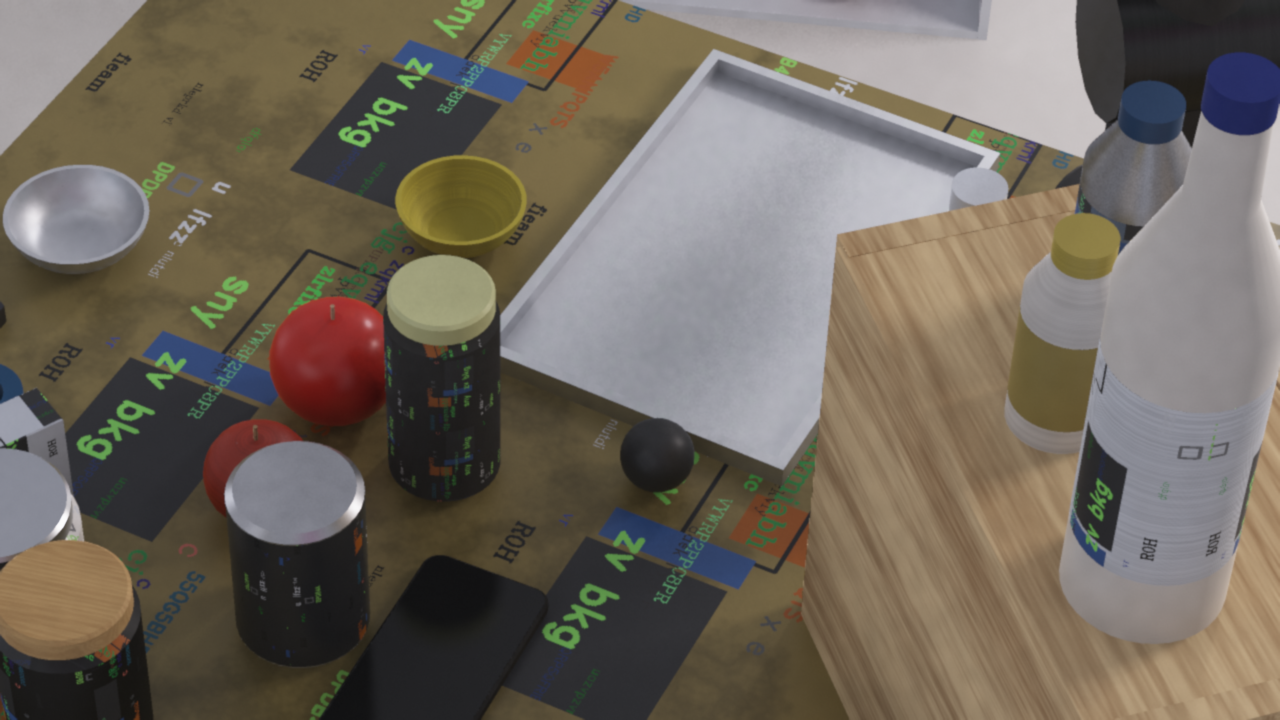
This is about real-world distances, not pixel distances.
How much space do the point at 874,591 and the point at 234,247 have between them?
534 millimetres

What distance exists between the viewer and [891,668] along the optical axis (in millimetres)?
1749

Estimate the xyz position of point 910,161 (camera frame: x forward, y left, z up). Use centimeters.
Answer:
(215.4, -17.1, 12.6)

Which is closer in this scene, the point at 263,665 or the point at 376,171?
the point at 263,665

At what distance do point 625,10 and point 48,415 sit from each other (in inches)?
22.03

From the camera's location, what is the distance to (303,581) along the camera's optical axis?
180.1 cm

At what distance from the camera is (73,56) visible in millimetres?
3491

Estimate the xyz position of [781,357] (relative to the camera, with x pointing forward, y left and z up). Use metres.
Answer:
(2.030, -0.084, 0.001)

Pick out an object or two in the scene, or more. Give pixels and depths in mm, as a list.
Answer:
- ball [657, 455]: 1925 mm
- tray [724, 261]: 2086 mm

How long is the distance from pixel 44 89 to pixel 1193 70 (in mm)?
1779

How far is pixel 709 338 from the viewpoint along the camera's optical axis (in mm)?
2039

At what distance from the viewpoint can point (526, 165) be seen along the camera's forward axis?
214.6 cm

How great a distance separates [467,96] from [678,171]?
6.00 inches

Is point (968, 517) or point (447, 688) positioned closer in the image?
point (968, 517)

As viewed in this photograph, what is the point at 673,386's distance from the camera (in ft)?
6.595

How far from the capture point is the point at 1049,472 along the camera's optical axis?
5.218 feet

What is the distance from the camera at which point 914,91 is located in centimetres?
348.9

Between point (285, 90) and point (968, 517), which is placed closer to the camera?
point (968, 517)
